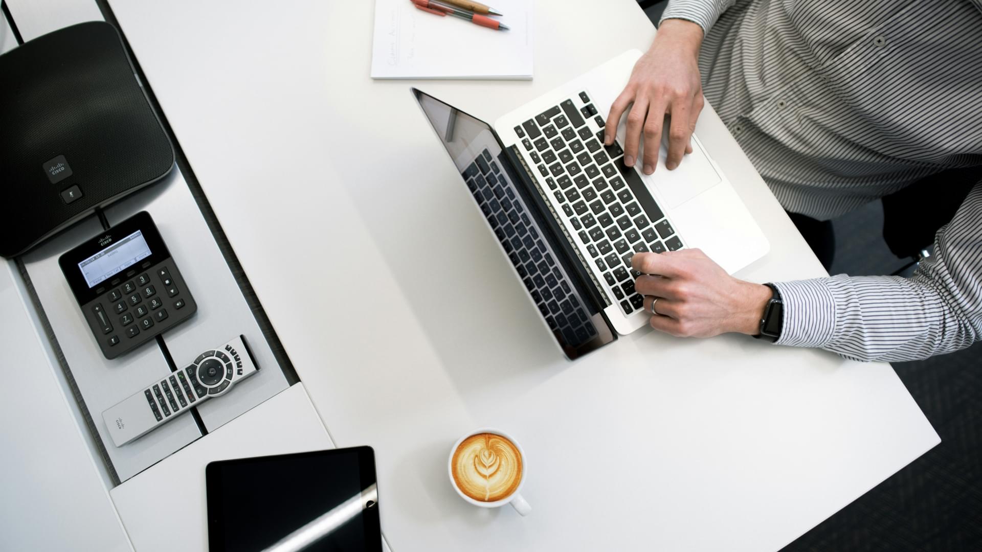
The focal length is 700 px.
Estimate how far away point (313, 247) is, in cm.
84.4
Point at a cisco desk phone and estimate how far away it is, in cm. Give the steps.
Location: (127, 286)
Opposite edges: (109, 229), (147, 341)
Size in the image = sqrt((147 - 109)^2 + (341 - 229)^2) = 118 px
Real size ≈ 14.3 cm
Depth = focal length * real size / size in the image = 700 * 14.3 / 118 = 84.8 cm
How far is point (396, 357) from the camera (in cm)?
80.9
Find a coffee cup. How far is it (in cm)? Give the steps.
Location: (489, 469)
Opposite edges: (460, 438), (528, 513)
Size in the image = sqrt((528 - 460)^2 + (513 - 438)^2) = 101 px
Real size ≈ 10.8 cm
Depth = focal length * real size / size in the image = 700 * 10.8 / 101 = 74.9 cm
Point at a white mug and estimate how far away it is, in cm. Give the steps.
Location: (509, 498)
Opposite edges: (459, 439), (529, 512)
Size in the image = sqrt((529 - 459)^2 + (512 - 439)^2) = 101 px
Real size ≈ 10.6 cm
Depth = focal length * real size / size in the image = 700 * 10.6 / 101 = 73.5 cm
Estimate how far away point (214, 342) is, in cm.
83.7
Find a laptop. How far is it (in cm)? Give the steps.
Location: (589, 203)
Opposite edges: (413, 91), (734, 271)
Size in the image = sqrt((734 - 413)^2 + (271 - 91)^2) = 368 px
Real size ≈ 42.2 cm
Depth = focal length * real size / size in the image = 700 * 42.2 / 368 = 80.3 cm
